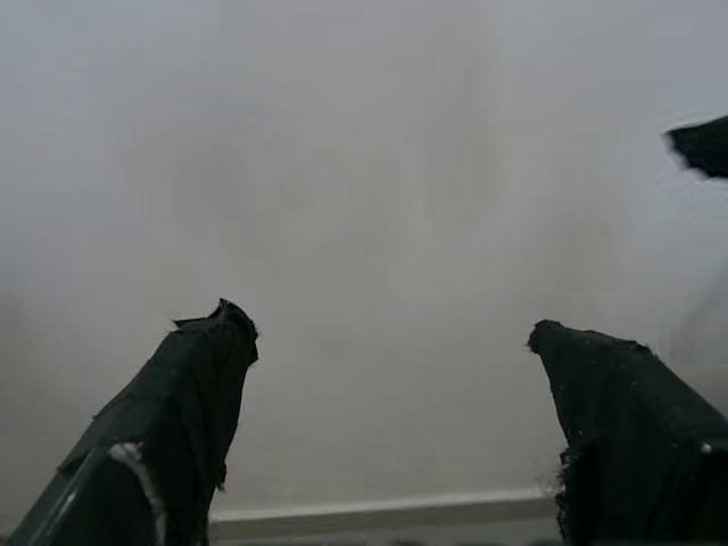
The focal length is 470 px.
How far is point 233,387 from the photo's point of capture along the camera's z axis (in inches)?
3.67

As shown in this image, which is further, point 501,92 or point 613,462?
point 501,92

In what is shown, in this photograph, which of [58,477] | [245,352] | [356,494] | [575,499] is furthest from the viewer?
[356,494]

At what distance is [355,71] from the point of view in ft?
1.361

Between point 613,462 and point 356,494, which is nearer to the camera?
point 613,462

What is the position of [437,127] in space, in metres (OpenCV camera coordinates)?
(0.065, -0.139, 0.444)

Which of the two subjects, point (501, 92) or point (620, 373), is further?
point (501, 92)

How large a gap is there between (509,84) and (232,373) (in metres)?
0.413

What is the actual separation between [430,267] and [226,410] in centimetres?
45.1

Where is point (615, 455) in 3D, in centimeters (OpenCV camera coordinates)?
(3.9, 2.9, 7.2)

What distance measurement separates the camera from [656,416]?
0.213 ft

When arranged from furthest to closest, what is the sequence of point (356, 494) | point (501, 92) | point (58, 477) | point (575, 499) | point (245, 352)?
point (356, 494) > point (501, 92) > point (245, 352) > point (575, 499) > point (58, 477)

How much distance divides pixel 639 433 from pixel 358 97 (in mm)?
407

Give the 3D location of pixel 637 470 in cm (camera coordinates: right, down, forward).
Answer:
(3.9, 2.9, 6.7)

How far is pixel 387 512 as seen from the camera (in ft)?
2.685

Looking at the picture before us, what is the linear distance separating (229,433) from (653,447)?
0.072 meters

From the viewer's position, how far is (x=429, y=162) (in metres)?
0.462

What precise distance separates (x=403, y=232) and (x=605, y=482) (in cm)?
43.6

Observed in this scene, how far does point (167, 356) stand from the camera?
76 millimetres

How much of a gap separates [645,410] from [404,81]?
403 mm

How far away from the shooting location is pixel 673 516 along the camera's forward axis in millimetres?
62

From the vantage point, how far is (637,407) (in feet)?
0.226

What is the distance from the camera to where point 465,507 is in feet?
2.677
